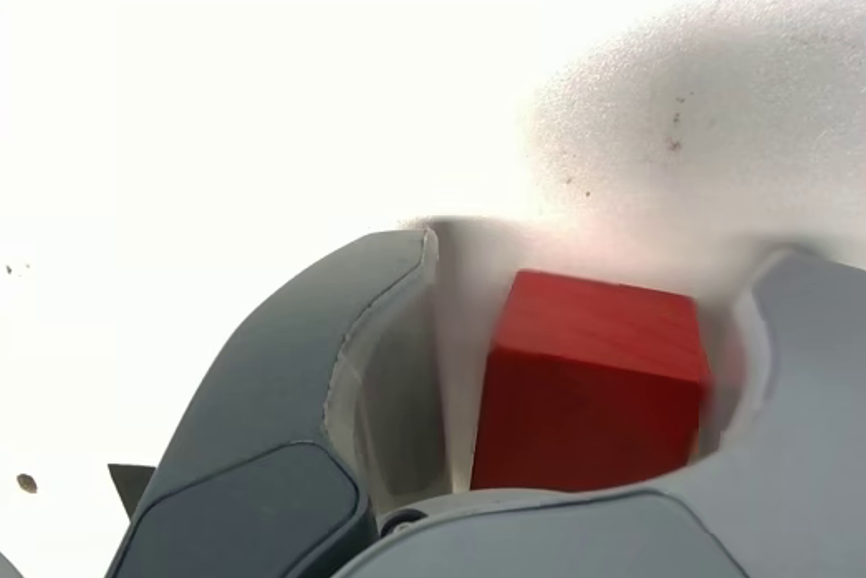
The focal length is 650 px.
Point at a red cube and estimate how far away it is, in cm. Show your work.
Location: (596, 373)
Edges: (486, 377), (703, 406)
Size in the image = sqrt((703 - 486)**2 + (406 - 377)**2) = 219 px
True size ~ 3.9 cm
Depth = focal length * true size / size in the image = 650 * 3.9 / 219 = 11.6 cm
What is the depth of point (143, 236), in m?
0.179
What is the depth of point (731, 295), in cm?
14.4
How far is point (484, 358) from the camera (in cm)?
16.6
